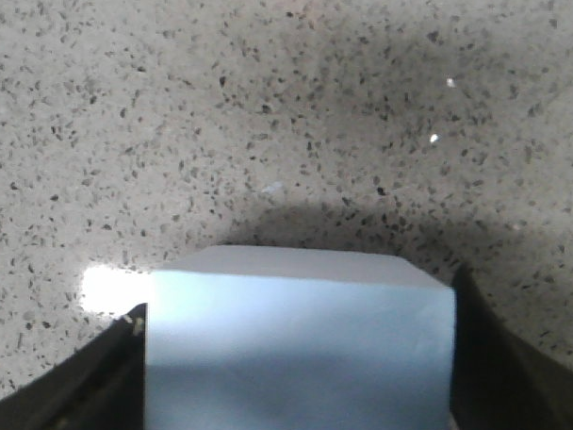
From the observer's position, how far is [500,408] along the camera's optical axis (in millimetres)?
83

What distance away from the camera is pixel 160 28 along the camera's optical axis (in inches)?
5.81

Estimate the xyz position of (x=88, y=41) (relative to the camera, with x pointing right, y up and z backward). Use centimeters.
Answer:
(-6.3, 5.5, -14.8)

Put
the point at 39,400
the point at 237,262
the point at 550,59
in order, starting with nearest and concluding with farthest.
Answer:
the point at 39,400 → the point at 237,262 → the point at 550,59

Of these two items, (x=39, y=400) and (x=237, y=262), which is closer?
(x=39, y=400)

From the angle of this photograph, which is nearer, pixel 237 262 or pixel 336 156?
pixel 237 262

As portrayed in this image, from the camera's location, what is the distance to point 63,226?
0.492ft

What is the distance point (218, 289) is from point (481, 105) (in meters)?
0.105

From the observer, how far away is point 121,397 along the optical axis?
91 millimetres

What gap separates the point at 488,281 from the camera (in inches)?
5.75

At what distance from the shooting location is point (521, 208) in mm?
145

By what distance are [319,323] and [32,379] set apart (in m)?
0.114

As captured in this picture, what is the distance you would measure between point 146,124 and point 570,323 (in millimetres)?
147

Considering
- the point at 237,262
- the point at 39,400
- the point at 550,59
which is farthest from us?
the point at 550,59

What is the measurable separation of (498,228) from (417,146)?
36 mm

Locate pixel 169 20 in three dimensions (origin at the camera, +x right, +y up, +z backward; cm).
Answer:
(-3.7, 6.2, -14.8)

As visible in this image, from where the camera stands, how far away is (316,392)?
0.285 feet

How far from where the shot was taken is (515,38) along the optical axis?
0.144m

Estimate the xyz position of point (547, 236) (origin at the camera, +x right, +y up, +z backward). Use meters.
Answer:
(0.081, -0.007, -0.145)

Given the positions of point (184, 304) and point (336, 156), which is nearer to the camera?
point (184, 304)

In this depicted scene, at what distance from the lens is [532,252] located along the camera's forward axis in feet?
0.477

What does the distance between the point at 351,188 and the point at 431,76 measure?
43 mm

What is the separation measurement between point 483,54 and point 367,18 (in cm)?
3.8
